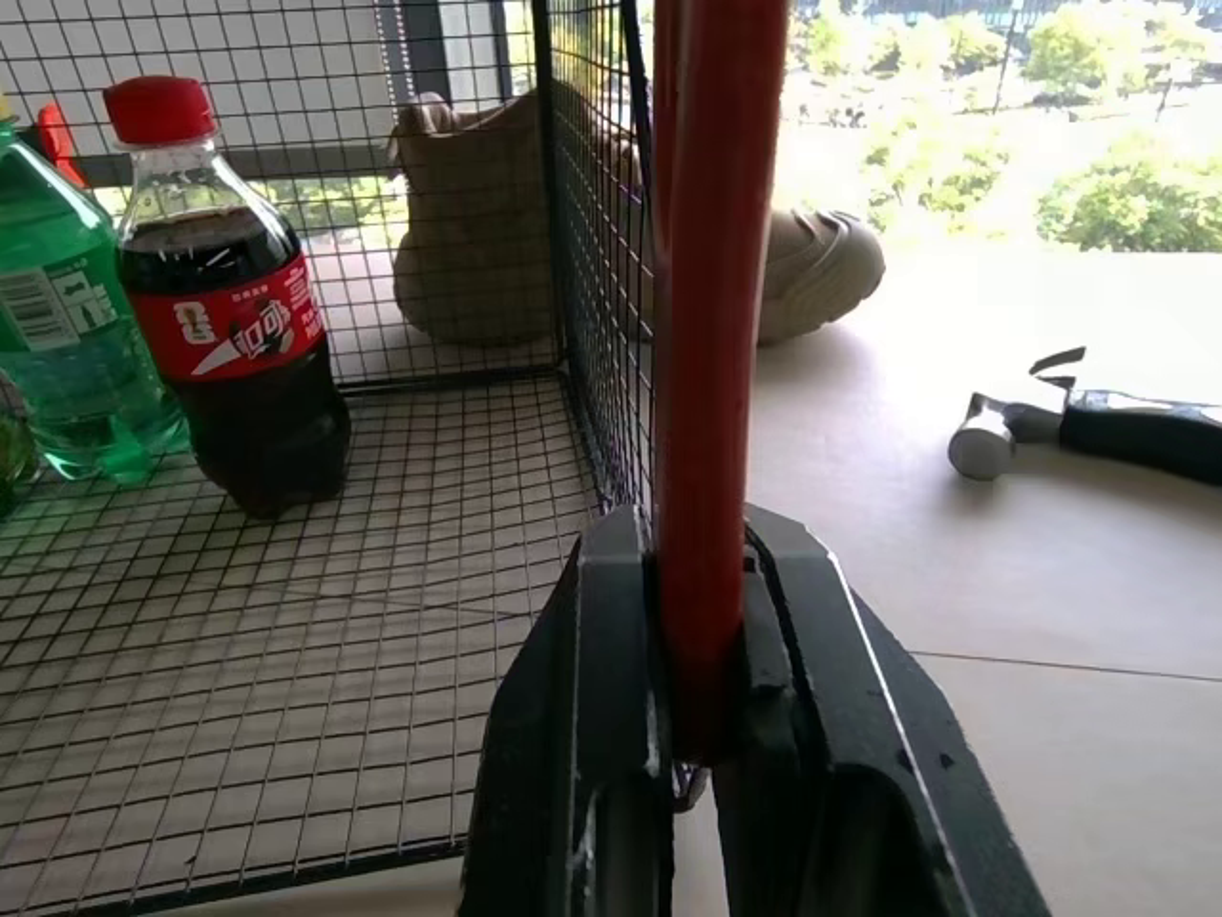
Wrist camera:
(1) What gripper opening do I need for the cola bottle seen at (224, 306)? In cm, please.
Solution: Approx. 5.8 cm.
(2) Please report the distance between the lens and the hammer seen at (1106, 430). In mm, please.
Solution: Approx. 321 mm.
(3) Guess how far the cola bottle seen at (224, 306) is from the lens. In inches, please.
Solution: Approx. 9.9 in.
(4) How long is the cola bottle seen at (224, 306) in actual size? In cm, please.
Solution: Approx. 15.8 cm.
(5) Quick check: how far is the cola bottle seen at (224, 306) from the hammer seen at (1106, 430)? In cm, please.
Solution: Approx. 35.4 cm.
